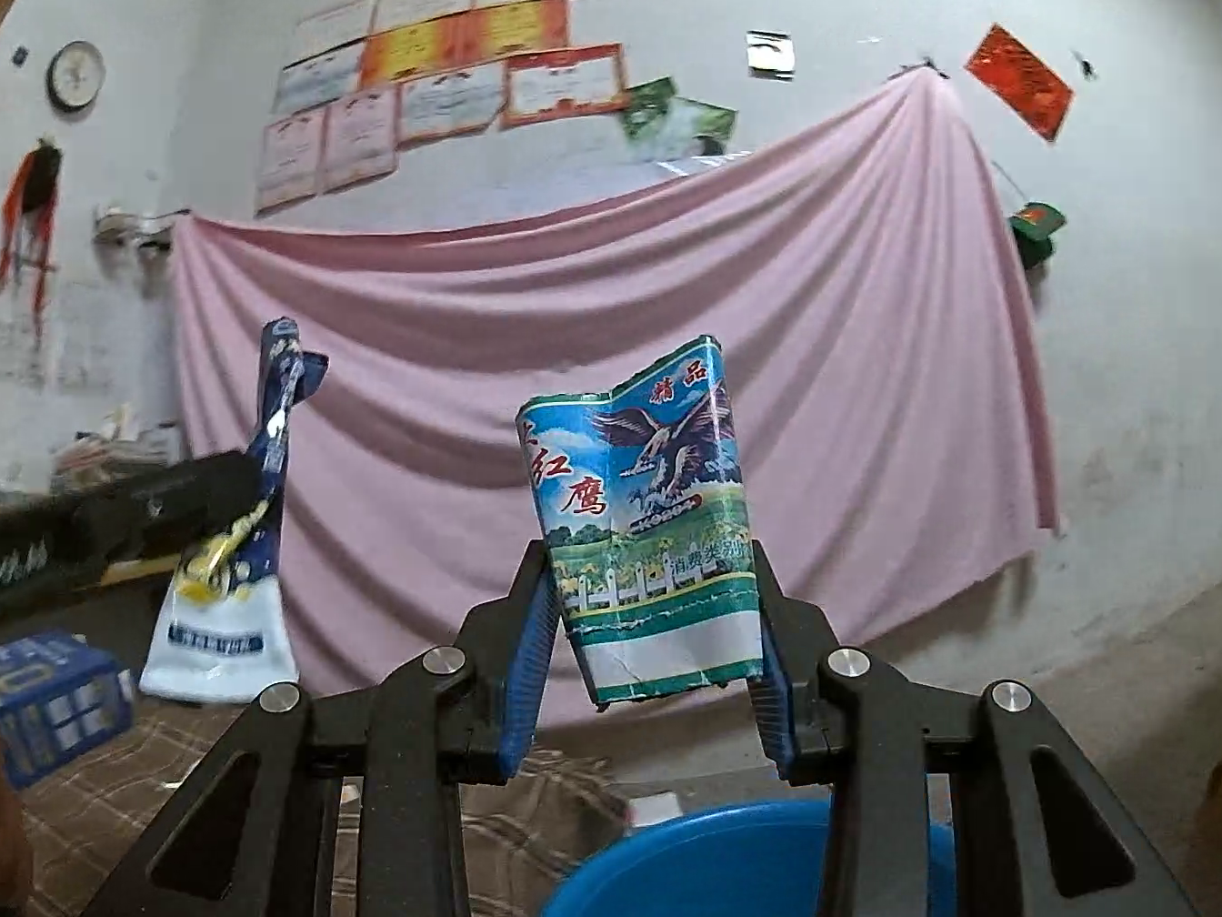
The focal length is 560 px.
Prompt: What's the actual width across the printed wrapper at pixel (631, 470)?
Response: 37 mm

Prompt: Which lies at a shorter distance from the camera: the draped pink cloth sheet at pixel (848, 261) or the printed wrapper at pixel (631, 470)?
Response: the printed wrapper

